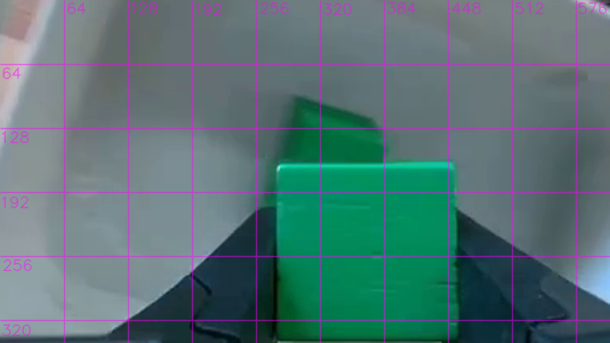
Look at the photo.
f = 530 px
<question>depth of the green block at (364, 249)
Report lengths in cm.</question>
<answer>roughly 8.9 centimeters</answer>
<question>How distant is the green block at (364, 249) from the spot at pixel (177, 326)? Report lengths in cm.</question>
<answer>roughly 3.7 centimeters</answer>
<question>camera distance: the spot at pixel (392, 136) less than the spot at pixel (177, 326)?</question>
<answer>no</answer>
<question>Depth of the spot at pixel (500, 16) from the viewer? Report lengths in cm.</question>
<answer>roughly 16.9 centimeters</answer>
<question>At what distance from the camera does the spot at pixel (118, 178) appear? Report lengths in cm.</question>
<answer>roughly 17.6 centimeters</answer>
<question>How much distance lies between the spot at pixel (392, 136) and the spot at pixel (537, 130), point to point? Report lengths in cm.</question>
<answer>roughly 5.7 centimeters</answer>
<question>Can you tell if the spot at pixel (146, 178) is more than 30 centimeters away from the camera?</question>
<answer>no</answer>
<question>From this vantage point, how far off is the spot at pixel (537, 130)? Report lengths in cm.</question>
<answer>roughly 19.9 centimeters</answer>
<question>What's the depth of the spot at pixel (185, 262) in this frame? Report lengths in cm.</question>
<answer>roughly 18.4 centimeters</answer>
